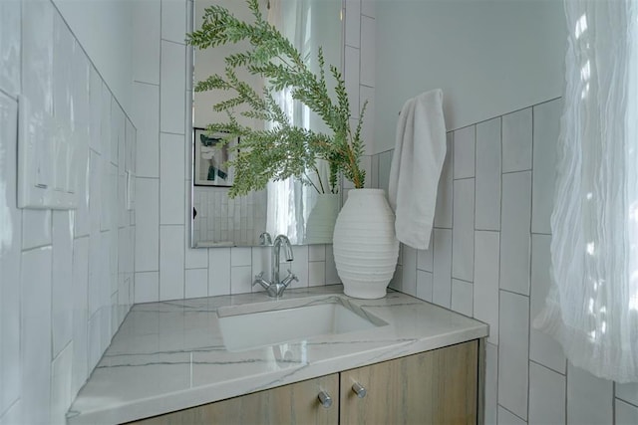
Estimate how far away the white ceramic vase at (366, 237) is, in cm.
114.0
